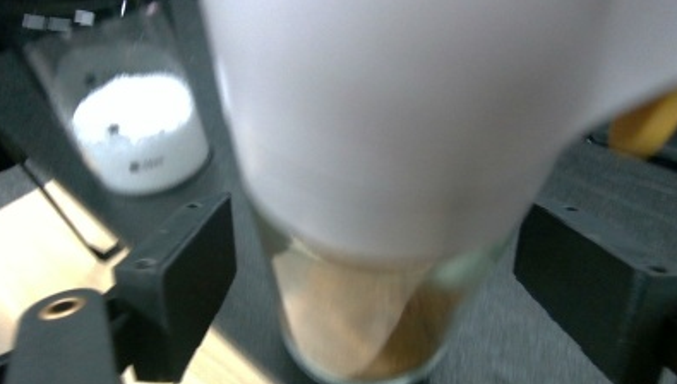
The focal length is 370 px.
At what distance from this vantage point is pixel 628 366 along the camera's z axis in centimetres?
7.0

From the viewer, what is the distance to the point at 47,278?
0.916 ft

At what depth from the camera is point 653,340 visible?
6.8 centimetres

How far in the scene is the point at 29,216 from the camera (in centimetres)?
31.7
